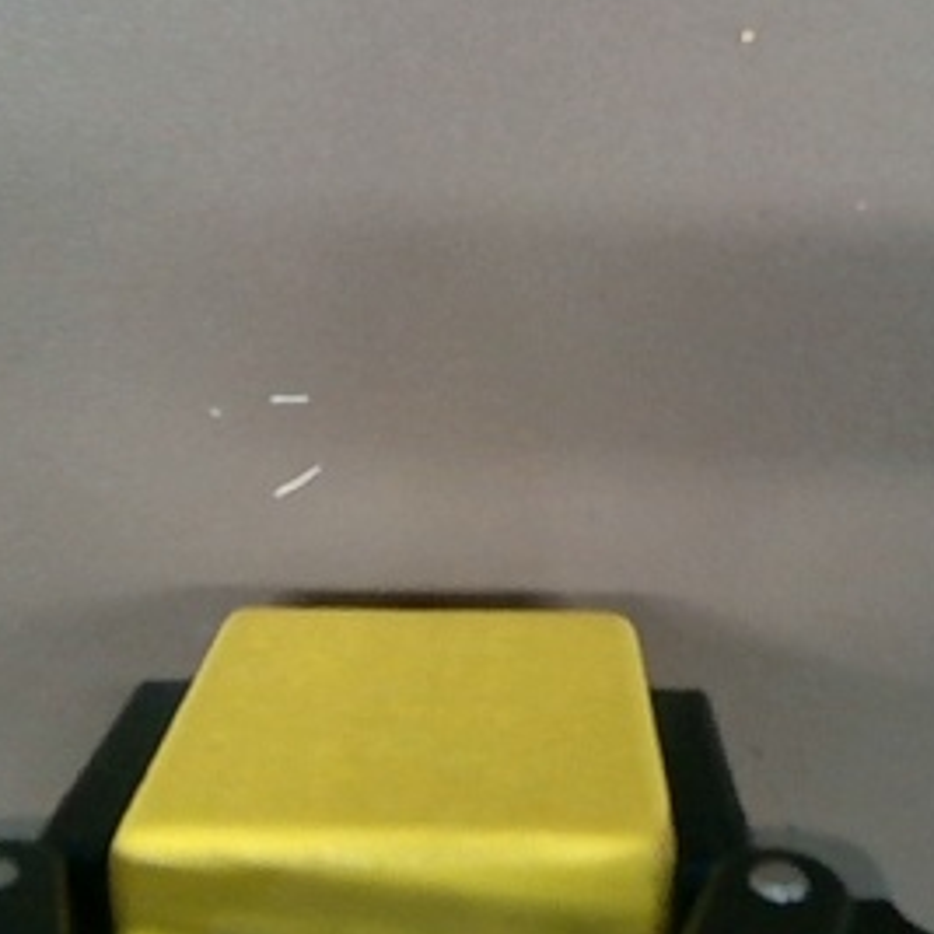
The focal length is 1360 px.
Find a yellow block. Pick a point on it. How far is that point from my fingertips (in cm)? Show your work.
Where the fingertips would meet: pixel (430, 764), depth ~ 16.4 cm
Yellow block: pixel (397, 834), depth ~ 12.0 cm
Ahead = object depth - fingertip depth = 12.0 - 16.4 = -4.4 cm
Right of the fingertips ~ 0.0 cm
Down from the fingertips ~ -0.9 cm
Total distance = sqrt(ahead**2 + right**2 + down**2) = sqrt((-4.4)**2 + 0.0**2 + (-0.9)**2) = 4.5 cm
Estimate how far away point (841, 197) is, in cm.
16.7
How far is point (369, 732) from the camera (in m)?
0.14
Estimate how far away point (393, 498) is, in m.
0.17
